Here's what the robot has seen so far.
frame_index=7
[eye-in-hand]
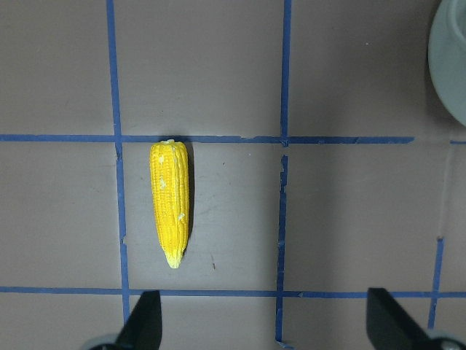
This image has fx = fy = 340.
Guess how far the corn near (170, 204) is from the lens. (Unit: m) 0.395 m
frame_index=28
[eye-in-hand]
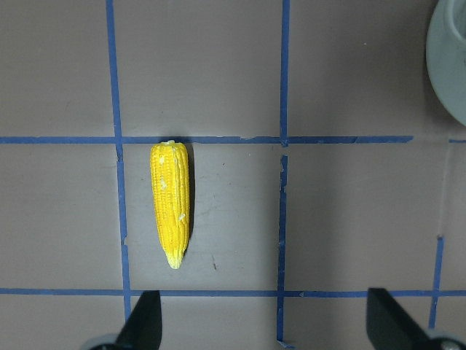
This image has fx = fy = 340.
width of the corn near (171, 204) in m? 0.041 m
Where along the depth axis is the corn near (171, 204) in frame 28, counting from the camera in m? 0.398 m
